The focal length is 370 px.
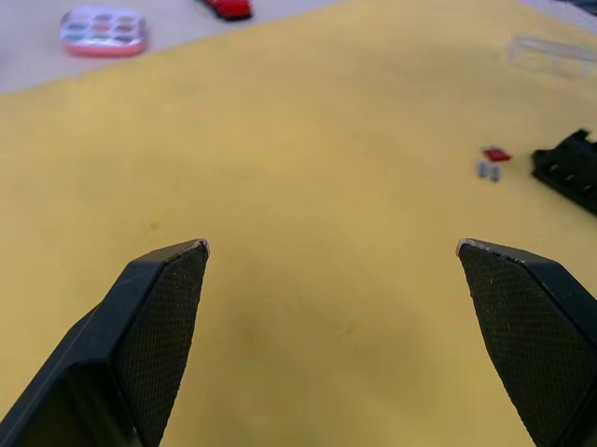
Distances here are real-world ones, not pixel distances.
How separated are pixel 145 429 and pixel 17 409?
0.021 metres

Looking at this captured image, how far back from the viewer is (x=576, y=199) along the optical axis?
0.262 metres

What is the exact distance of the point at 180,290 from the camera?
8.1 cm

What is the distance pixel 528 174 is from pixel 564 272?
0.258 m

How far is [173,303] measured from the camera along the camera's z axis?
0.076 metres

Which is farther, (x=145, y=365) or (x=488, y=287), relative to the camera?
(x=488, y=287)

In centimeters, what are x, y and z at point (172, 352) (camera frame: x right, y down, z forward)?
(-2.6, 2.8, 7.6)

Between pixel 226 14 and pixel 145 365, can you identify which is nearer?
pixel 145 365

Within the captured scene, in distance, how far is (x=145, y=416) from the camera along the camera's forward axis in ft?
0.210

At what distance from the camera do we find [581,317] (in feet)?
0.201

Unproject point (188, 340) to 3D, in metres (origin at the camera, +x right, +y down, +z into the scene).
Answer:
(-0.025, 0.029, 0.087)

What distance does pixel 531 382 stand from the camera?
7.1cm

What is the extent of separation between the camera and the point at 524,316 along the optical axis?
2.87 inches

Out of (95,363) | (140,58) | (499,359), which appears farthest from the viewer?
(140,58)

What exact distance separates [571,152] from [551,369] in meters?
0.260

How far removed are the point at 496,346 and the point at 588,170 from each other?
0.792ft

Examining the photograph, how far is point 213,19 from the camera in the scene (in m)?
0.430
